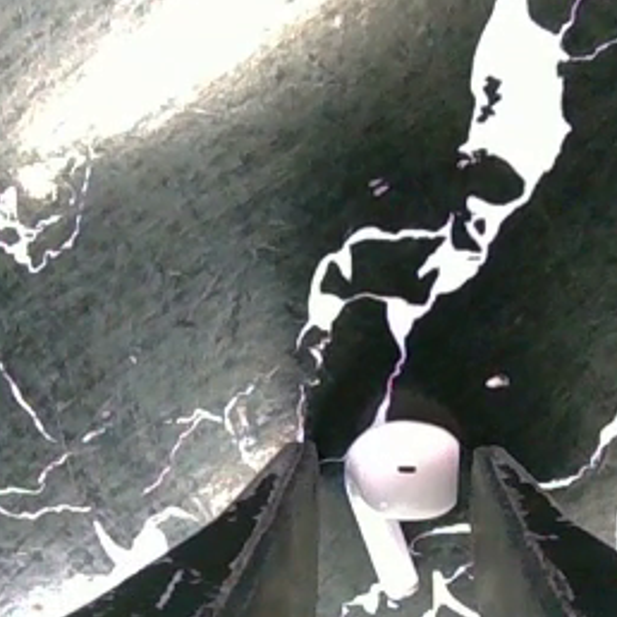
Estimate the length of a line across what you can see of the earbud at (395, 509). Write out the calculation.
Physical size: about 1.6 cm
Edge pixels: (352, 509), (450, 509)
Size in the image = 450 - 352 = 98 px
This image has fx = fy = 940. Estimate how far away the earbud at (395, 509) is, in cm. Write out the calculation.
Depth = focal length * physical size / size in the image = 940 * 1.6 / 98 = 15.3 cm
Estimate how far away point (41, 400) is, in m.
0.156
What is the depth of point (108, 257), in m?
0.148
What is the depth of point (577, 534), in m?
0.102
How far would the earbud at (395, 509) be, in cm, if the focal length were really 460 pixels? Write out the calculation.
Depth = focal length * physical size / size in the image = 460 * 1.6 / 98 = 7.5 cm
